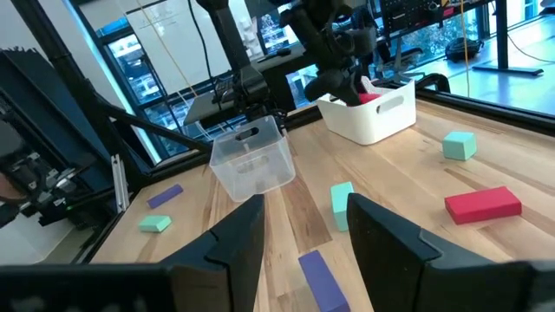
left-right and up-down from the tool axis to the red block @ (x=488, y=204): right by 7.9 inches, then down by 3.6 inches
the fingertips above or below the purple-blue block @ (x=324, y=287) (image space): above
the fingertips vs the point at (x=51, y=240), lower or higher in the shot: higher
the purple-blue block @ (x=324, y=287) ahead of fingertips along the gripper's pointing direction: 4.3 inches
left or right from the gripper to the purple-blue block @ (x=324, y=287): right
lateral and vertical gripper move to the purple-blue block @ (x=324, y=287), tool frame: right by 1.1 inches, then down by 6.0 inches
